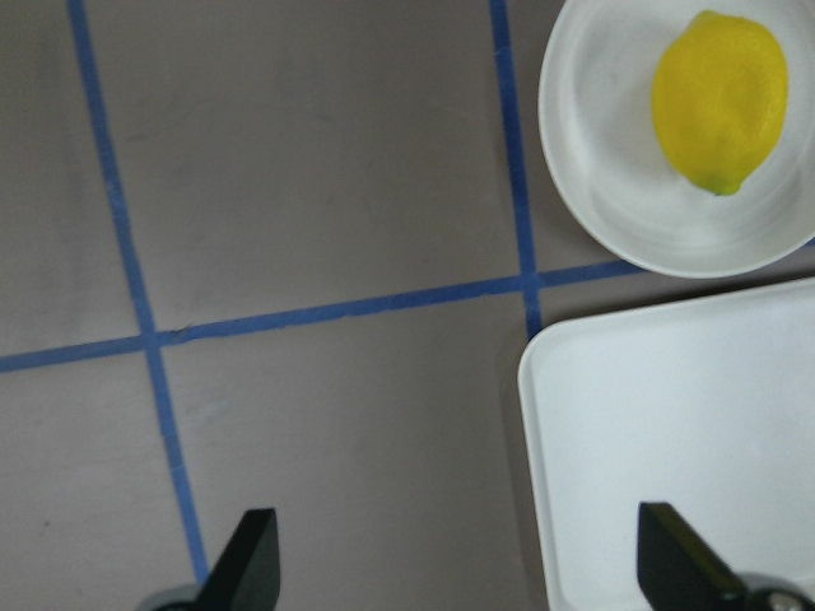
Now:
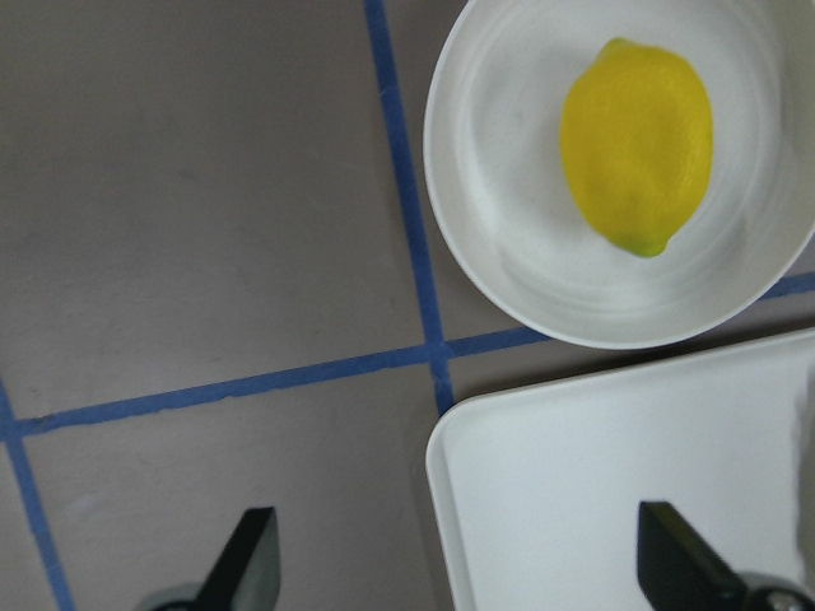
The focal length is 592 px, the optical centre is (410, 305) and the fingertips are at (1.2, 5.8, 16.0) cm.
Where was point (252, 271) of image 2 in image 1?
[374, 205]
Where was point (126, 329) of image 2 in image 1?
[261, 252]
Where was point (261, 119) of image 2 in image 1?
[391, 70]
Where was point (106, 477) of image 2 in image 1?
[233, 385]
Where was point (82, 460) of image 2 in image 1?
[213, 369]
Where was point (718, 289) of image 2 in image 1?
[776, 232]
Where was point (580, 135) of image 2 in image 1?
[676, 88]
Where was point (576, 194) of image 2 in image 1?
[665, 140]
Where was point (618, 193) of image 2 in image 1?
[709, 134]
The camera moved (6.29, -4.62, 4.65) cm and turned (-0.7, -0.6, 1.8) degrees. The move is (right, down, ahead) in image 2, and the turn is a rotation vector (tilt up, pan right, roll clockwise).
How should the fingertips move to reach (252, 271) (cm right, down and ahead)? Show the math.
Same point in image 1: (374, 205)
Lens distortion: small
With the camera's turn undone = (374, 205) rotated by (0.7, 0.6, -1.8) degrees = (377, 199)
Shift in x = 377 - 252 = 125 px
Pixels from centre = 377 - 410 = -33 px
Depth = (focal length × move right - pixels from centre × move ahead) / shift = (592 × 6.29 - (-33) × 4.65) / 125 = (3723.68 - (-153.45)) / 125 = 3877.13 / 125 = 31.0 cm
Right of the camera = (x - centre x) × depth / focal length = (252 - 410) × 31.0 / 592 = -8.3 cm
Down from the camera = (y - centre y) × depth / focal length = (271 - 305) × 31.0 / 592 = -1.8 cm
From the fingertips = (right, down, depth) - fingertips = (-8.3, -1.8, 31.0) - (1.2, 5.8, 16.0) = (-9.5, -7.6, 15.0) cm
Would closing now pinch that exact spot? no
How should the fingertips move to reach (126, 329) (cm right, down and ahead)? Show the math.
Same point in image 1: (261, 252)
Lens distortion: small
With the camera's turn undone = (261, 252) rotated by (0.7, 0.6, -1.8) degrees = (266, 249)
Shift in x = 266 - 126 = 140 px
Pixels from centre = 266 - 410 = -144 px
Depth = (focal length × move right - pixels from centre × move ahead) / shift = (592 × 6.29 - (-144) × 4.65) / 140 = (3723.68 - (-669.6)) / 140 = 4393.28 / 140 = 31.4 cm
Right of the camera = (x - centre x) × depth / focal length = (126 - 410) × 31.4 / 592 = -15.1 cm
Down from the camera = (y - centre y) × depth / focal length = (329 - 305) × 31.4 / 592 = 1.3 cm
From the fingertips = (right, down, depth) - fingertips = (-15.1, 1.3, 31.4) - (1.2, 5.8, 16.0) = (-16.3, -4.5, 15.4) cm
Would closing now pinch that exact spot? no
